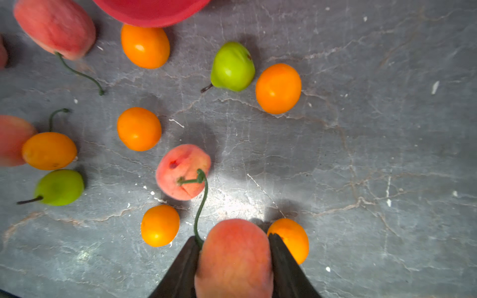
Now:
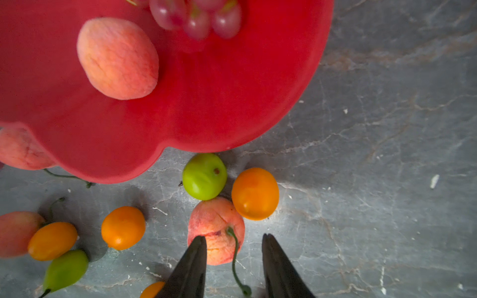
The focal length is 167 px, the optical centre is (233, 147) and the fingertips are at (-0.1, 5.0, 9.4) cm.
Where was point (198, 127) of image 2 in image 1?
out of view
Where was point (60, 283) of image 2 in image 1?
[54, 195]
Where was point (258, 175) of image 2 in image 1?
[285, 68]
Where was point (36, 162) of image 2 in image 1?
[59, 37]
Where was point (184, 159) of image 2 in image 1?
[210, 63]
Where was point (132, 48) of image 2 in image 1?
out of view
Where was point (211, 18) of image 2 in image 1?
out of view
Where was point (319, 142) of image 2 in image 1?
[340, 48]
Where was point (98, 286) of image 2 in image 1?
[89, 220]
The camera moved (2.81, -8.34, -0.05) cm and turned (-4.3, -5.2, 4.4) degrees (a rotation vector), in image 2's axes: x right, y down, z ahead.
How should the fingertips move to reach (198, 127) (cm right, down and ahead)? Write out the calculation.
Match in image 1: out of view, so can't triangulate
Depth ~ 8.1 cm
Right of the camera = (x - centre x) * depth / focal length = (198 - 233) * 8.1 / 167 = -1.7 cm
Down from the camera = (y - centre y) * depth / focal length = (127 - 147) * 8.1 / 167 = -1.0 cm
From the fingertips = (right, down, depth) - fingertips = (-1.7, -1.0, 8.1) - (-0.1, 5.0, 9.4) = (-1.6, -6.0, -1.3) cm
Is that point where the fingertips would close? no
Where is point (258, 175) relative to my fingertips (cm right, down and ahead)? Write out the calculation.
Match in image 1: (285, 68)
Lens distortion: small
With the camera's turn undone = (285, 68) rotated by (4.3, 5.2, -4.4) degrees = (297, 44)
Shift in y = 44 - 175 = -131 px
Pixels from centre = 44 - 147 = -103 px
Depth = (focal length * move down - pixels from centre * move ahead) / shift = (167 * (-8.34) - (-103) * (-0.05)) / (-131) = (-1392.78 - 5.15) / (-131) = -1397.93 / (-131) = 10.7 cm
Right of the camera = (x - centre x) * depth / focal length = (258 - 233) * 10.7 / 167 = 1.6 cm
Down from the camera = (y - centre y) * depth / focal length = (175 - 147) * 10.7 / 167 = 1.8 cm
From the fingertips = (right, down, depth) - fingertips = (1.6, 1.8, 10.7) - (-0.1, 5.0, 9.4) = (1.7, -3.2, 1.3) cm
Is that point where the fingertips would close? no
